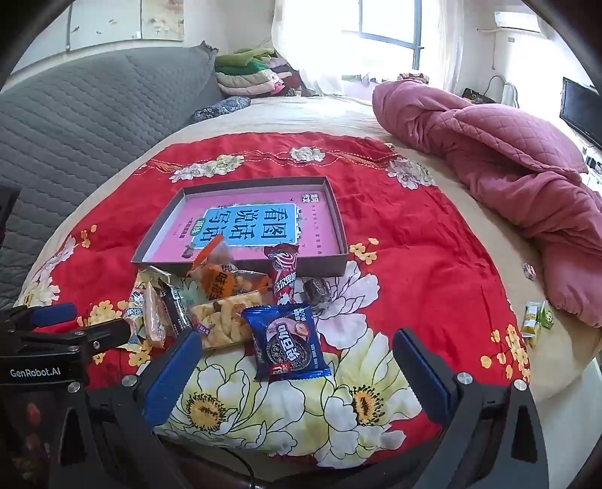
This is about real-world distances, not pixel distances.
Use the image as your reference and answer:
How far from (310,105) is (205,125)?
2.063 ft

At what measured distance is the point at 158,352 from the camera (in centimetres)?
20.8

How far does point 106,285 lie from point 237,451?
292 millimetres

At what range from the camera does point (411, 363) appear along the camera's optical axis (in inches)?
3.59

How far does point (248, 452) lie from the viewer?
6.73 inches

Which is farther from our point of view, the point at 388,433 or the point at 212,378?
the point at 212,378

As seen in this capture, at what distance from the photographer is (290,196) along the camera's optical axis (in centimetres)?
43.3

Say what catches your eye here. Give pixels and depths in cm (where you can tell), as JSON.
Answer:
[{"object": "blue cookie packet", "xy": [288, 340], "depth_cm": 19.8}, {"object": "grey padded headboard", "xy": [94, 113]}, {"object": "crumpled pink quilt", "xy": [507, 150]}, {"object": "box", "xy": [338, 222], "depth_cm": 33.4}]

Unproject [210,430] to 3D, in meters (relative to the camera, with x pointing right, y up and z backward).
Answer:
(-0.082, -0.156, -0.164)

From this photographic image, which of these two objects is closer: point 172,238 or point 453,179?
point 172,238

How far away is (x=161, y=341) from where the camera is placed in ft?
0.63

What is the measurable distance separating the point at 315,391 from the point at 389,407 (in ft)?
0.24

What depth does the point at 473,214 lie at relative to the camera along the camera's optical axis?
1.353 ft

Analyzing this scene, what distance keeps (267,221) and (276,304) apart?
0.18 m

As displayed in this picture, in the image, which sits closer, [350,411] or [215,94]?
[350,411]

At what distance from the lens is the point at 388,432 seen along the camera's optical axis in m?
0.16

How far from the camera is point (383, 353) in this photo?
0.20m

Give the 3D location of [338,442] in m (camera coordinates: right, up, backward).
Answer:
(0.037, -0.162, -0.162)
